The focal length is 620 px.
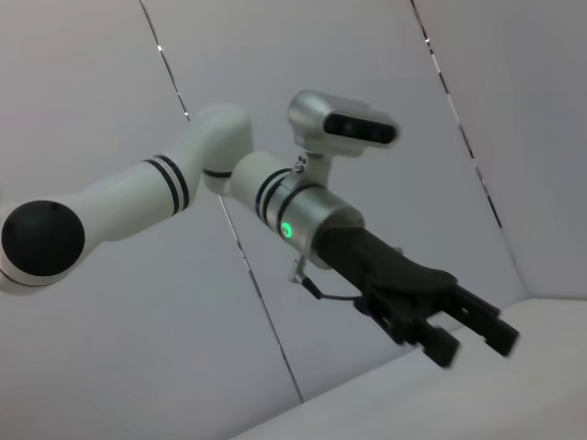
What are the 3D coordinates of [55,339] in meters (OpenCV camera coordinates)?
(-0.330, 0.166, 0.859)

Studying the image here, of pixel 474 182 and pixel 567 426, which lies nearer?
pixel 567 426

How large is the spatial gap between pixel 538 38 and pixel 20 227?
2.114 feet

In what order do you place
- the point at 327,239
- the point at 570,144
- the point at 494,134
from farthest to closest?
1. the point at 494,134
2. the point at 570,144
3. the point at 327,239

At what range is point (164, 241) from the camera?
899 millimetres

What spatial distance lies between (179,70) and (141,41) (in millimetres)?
68

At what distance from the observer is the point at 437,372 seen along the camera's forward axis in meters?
0.82

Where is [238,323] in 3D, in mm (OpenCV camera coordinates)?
(-81, 154, 917)

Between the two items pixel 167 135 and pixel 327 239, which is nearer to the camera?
pixel 327 239

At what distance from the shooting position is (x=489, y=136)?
947mm

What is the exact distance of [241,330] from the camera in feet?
3.01

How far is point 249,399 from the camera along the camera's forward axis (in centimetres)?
91.1

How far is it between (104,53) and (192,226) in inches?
10.90

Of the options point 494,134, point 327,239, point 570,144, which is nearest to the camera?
point 327,239

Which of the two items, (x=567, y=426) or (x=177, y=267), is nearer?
(x=567, y=426)

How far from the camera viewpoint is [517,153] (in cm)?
90.3

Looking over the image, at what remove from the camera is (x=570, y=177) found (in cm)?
82.3

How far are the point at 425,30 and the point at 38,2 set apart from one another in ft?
1.90

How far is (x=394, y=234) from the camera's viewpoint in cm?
97.2

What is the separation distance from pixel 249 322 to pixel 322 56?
0.42 m

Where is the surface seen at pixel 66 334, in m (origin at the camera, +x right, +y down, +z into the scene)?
(-0.316, 0.160, 0.862)

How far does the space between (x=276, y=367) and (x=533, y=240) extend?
433 millimetres

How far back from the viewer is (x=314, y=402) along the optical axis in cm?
89.6
